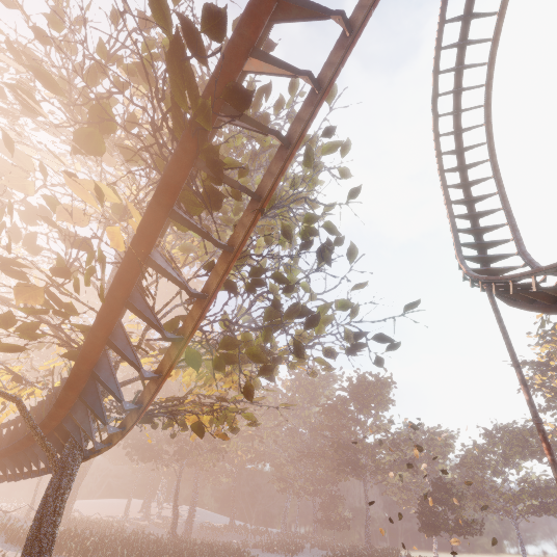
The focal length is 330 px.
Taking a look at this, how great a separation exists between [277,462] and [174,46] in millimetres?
77891

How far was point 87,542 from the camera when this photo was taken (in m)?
26.0

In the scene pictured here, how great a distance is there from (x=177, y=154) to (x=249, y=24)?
212 cm

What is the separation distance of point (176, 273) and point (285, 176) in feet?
23.9

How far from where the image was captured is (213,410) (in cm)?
1216

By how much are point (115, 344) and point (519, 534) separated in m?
67.4

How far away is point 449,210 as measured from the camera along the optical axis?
48.8 feet

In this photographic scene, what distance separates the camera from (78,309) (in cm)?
4007

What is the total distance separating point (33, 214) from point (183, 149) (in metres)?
4.91

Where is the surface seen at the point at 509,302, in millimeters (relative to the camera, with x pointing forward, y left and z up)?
(10853, -7521, -824)

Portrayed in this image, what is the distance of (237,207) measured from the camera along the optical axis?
34.4 feet

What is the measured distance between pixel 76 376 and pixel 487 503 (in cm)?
6415

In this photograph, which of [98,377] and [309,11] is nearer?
[309,11]

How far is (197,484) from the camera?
54.0m

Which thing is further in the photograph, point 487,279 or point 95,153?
point 487,279

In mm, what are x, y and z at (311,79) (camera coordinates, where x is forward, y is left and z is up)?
(4915, -465, 2836)

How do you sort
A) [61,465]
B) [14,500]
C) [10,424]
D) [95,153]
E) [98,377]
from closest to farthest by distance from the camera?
1. [95,153]
2. [98,377]
3. [61,465]
4. [10,424]
5. [14,500]

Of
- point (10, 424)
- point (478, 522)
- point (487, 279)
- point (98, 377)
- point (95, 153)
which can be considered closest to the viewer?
point (95, 153)

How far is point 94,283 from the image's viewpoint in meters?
10.9

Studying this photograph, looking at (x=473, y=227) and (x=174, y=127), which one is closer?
(x=174, y=127)

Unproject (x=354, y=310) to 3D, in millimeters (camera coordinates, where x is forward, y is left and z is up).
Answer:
(9380, -2152, -920)

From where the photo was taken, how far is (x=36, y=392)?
1274 cm

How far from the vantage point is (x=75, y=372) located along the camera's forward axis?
631cm
